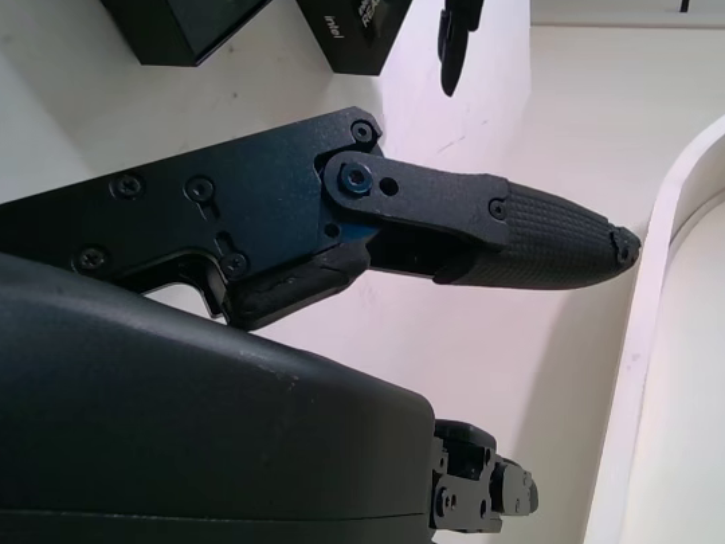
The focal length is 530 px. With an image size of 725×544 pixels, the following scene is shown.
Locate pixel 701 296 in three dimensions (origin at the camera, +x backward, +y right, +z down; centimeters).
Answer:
(-93.2, 62.5, 4.5)

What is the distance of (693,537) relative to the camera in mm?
721

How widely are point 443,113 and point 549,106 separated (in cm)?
90.6

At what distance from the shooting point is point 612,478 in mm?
654

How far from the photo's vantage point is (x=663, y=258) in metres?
0.814

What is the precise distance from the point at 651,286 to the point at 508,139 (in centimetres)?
34.5

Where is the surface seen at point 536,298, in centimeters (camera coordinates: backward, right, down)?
(-109.9, 36.8, 5.7)

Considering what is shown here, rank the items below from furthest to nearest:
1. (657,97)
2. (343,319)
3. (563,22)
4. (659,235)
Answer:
(563,22)
(657,97)
(659,235)
(343,319)

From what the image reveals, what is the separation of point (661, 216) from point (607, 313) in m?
0.248

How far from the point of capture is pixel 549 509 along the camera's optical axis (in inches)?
34.06

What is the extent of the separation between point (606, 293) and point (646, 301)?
0.906ft

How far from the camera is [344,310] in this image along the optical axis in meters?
0.518

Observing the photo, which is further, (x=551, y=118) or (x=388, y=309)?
(x=551, y=118)

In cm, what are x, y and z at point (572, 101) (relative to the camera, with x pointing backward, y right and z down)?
(-137.8, 56.5, -45.9)

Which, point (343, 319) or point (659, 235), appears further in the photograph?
point (659, 235)

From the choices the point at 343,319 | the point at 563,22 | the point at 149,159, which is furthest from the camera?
the point at 563,22

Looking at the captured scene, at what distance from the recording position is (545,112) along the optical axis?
54.67 inches

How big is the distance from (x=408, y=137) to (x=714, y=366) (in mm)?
687

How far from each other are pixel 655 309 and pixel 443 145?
424 mm

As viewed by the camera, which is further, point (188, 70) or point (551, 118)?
point (551, 118)

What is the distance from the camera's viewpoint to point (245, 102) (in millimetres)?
334

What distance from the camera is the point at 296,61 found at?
0.368 m

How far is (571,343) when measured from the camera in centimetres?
102.5
